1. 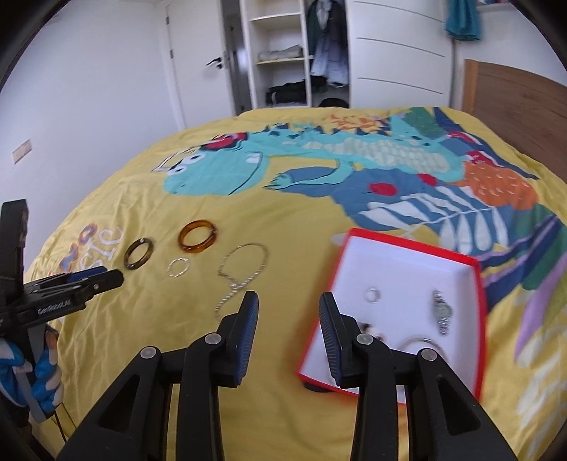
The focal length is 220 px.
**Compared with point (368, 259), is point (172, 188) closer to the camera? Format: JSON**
{"result": false}

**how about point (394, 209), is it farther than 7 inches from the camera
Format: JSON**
{"result": true}

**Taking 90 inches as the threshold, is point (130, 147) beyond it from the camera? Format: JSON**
{"result": false}

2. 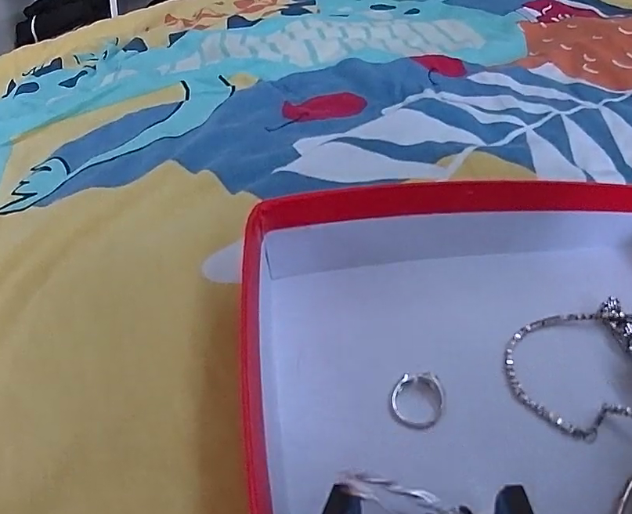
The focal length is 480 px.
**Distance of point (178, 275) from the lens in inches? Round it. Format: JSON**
{"result_in": 8}

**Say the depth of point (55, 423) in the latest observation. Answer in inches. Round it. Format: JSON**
{"result_in": 6}

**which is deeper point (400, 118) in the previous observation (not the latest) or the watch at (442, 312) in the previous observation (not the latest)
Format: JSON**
{"result": "point (400, 118) in the previous observation (not the latest)"}

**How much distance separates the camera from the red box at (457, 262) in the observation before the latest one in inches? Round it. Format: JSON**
{"result_in": 10}

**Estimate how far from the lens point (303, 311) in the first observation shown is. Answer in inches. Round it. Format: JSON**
{"result_in": 10}

